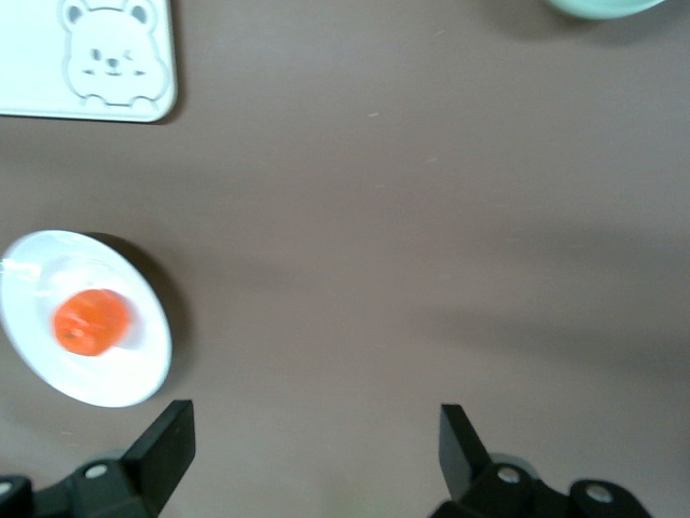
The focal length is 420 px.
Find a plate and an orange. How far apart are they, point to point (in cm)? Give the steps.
Plate: at (51, 264), depth ≈ 48.2 cm
Orange: at (92, 321), depth ≈ 44.7 cm
Gap across the image ≈ 9.2 cm
Depth gap = 48.2 − 44.7 = 3.5 cm
Distance = √(gap across the image² + depth gap²) = √(9.2² + 3.5²) = 9.8 cm
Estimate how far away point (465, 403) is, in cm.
44.4
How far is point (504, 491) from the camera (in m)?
0.098
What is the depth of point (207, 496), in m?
0.573
